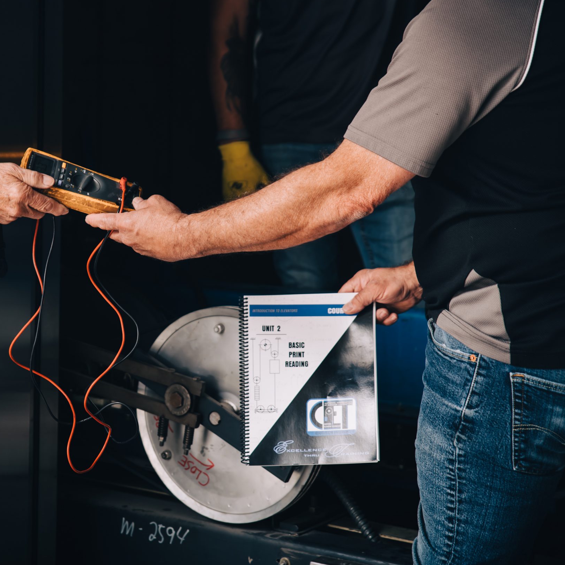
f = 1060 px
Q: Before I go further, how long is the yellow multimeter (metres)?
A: 0.18 m.
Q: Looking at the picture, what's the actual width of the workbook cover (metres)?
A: 0.22 m.
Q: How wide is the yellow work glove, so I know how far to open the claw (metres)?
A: 0.12 m.
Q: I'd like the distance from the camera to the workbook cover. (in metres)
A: 1.70 m.
